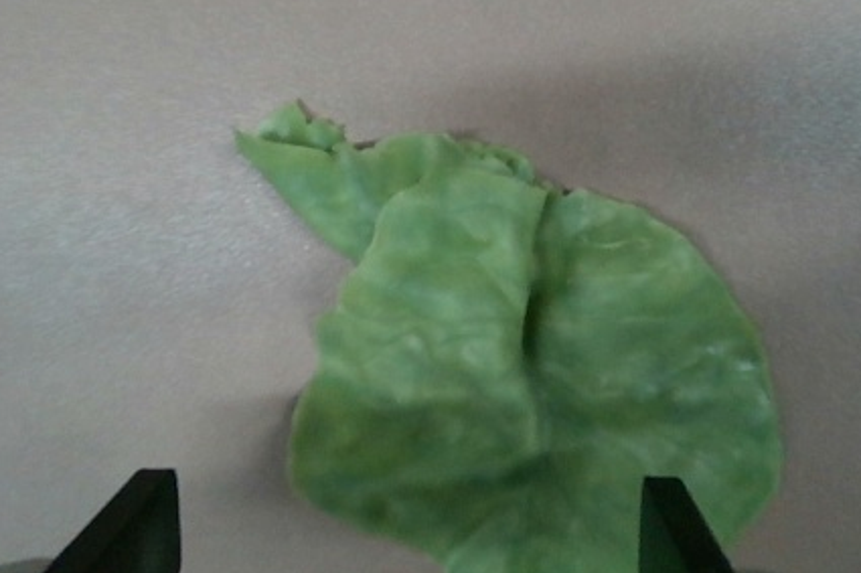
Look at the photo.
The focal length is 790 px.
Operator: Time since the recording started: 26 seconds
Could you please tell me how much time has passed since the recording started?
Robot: 26 seconds
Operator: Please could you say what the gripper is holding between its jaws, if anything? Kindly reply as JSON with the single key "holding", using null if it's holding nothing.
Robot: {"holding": null}
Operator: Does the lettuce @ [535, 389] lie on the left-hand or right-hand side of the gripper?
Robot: right
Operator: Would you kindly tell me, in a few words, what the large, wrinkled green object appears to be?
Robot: A lettuce or cabbage leaf
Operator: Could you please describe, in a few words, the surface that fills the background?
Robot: A plain, greyish, slightly shiny surface
